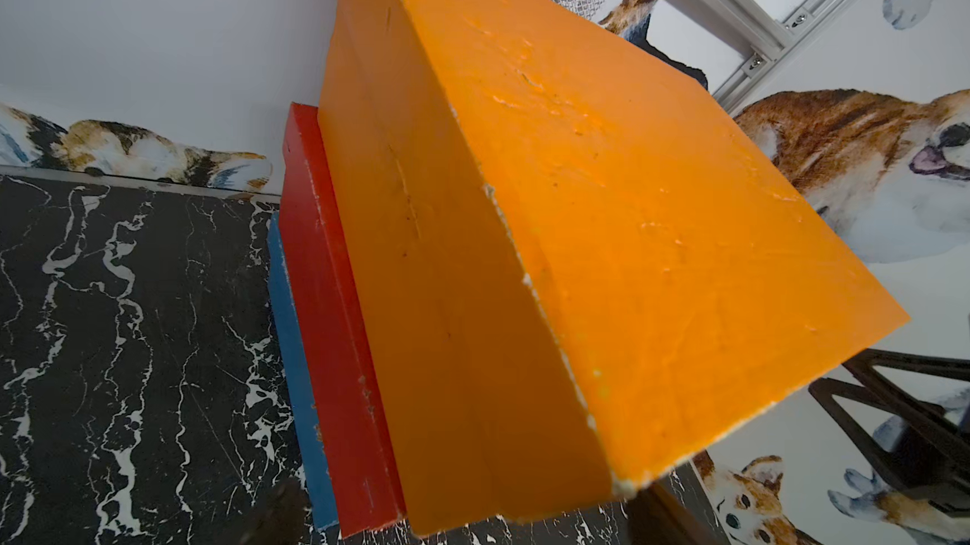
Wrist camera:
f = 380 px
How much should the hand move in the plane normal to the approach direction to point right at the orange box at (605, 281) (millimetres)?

right by 37 and up by 43

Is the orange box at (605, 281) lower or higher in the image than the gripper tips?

higher

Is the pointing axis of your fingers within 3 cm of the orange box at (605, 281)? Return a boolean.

false

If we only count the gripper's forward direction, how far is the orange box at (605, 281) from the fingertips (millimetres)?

29

